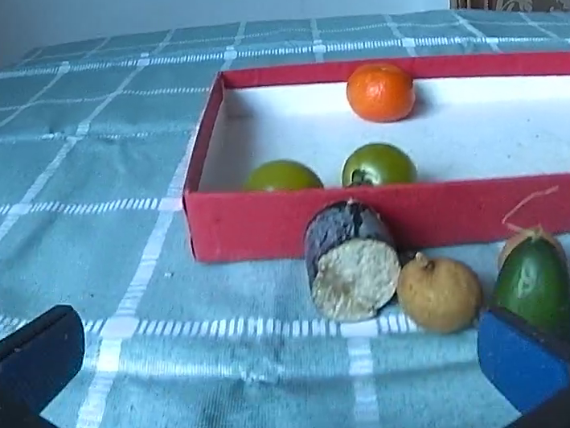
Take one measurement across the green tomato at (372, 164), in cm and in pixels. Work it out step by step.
Actual span ≈ 3.2 cm
Edges: (344, 165), (413, 163)
Span in the image = √((413 - 344)² + (165 - 163)²) = 69 px
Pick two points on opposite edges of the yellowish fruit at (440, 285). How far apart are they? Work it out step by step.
Actual span ≈ 2.5 cm
Edges: (432, 330), (446, 258)
Span in the image = √((446 - 432)² + (330 - 258)²) = 73 px
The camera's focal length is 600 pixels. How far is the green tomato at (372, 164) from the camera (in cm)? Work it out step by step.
Depth = focal length · actual span / span in the image = 600 · 3.2 / 69 = 27.8 cm
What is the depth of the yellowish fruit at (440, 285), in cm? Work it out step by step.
Depth = focal length · actual span / span in the image = 600 · 2.5 / 73 = 20.5 cm
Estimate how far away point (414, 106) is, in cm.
40.6
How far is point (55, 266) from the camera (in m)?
0.264
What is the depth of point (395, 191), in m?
0.237
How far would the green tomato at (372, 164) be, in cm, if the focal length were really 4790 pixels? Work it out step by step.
Depth = focal length · actual span / span in the image = 4790 · 3.2 / 69 = 222.1 cm
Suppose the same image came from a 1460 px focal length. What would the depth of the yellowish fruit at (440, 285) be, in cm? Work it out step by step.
Depth = focal length · actual span / span in the image = 1460 · 2.5 / 73 = 50.0 cm
